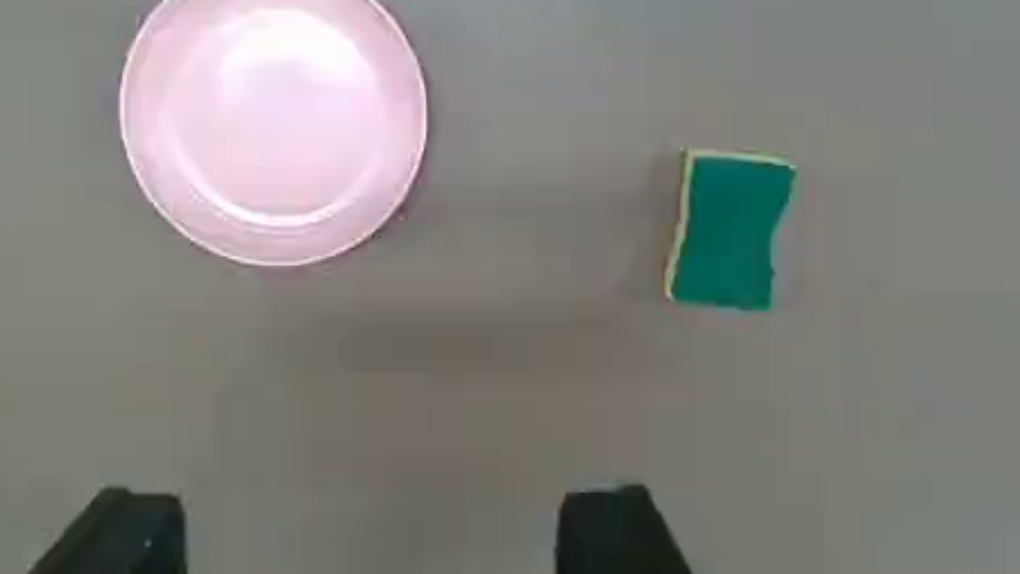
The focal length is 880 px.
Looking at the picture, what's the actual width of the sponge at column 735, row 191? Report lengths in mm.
64
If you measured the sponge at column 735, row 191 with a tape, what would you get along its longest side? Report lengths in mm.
103
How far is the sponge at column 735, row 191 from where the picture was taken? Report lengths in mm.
577
